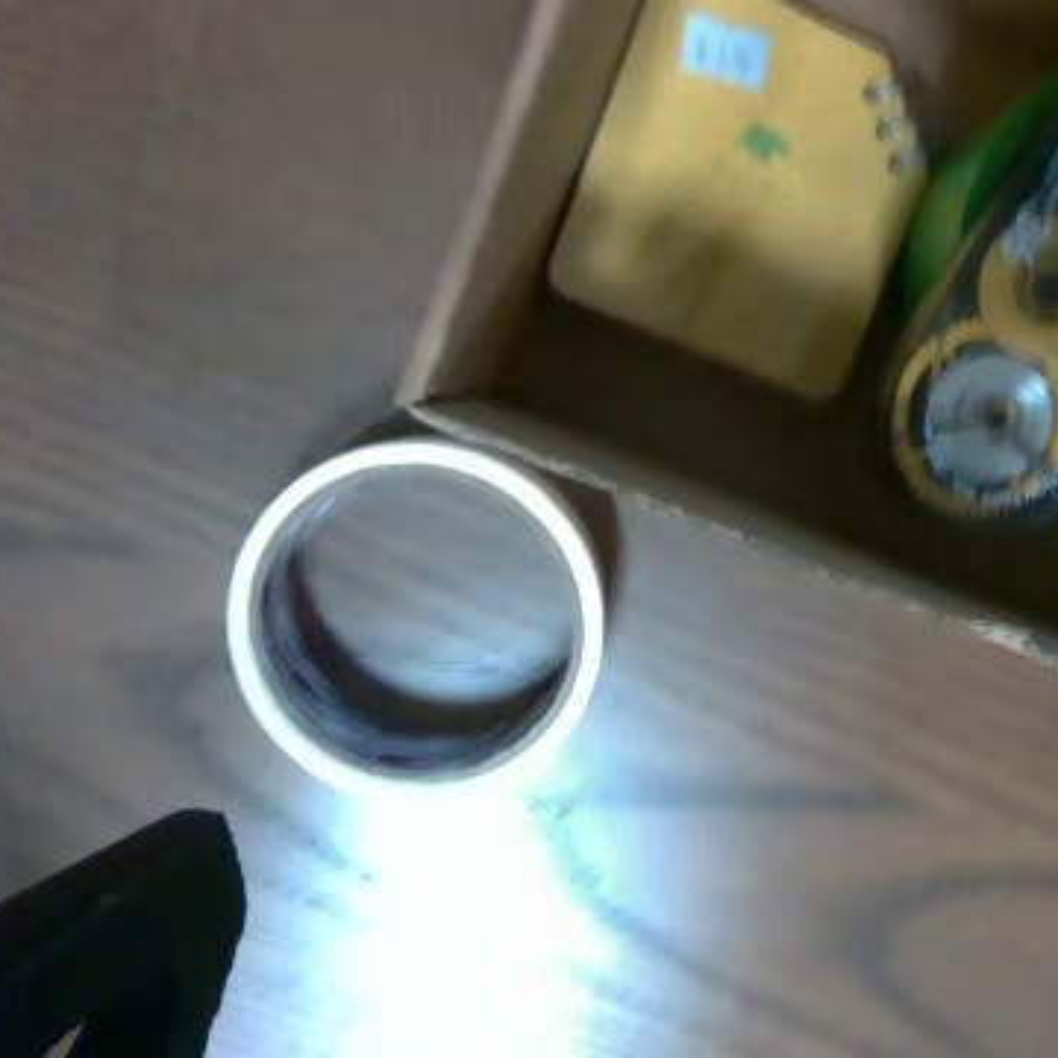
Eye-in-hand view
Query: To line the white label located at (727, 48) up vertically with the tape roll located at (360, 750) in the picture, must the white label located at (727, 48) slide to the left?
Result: Yes.
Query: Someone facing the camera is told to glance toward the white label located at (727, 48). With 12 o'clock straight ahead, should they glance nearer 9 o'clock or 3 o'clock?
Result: 9 o'clock.
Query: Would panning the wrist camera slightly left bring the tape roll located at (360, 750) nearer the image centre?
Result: Yes.
